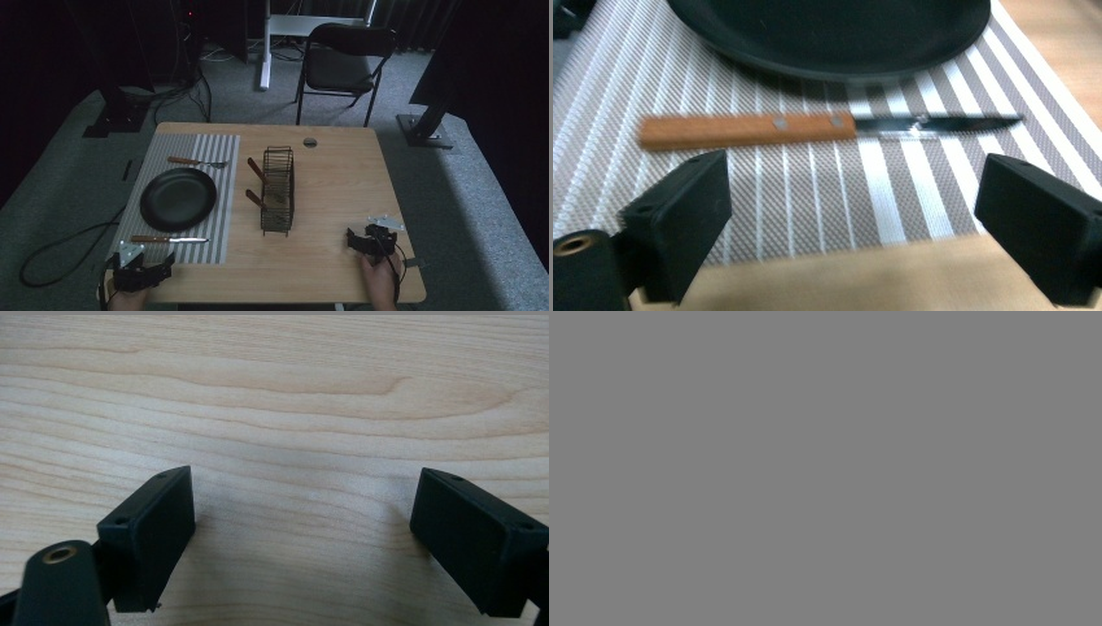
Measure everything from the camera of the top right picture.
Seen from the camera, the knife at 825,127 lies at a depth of 5 inches.
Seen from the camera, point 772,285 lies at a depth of 4 inches.
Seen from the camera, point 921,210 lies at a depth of 5 inches.
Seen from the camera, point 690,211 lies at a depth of 3 inches.
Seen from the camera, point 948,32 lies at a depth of 7 inches.
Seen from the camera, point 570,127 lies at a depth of 5 inches.
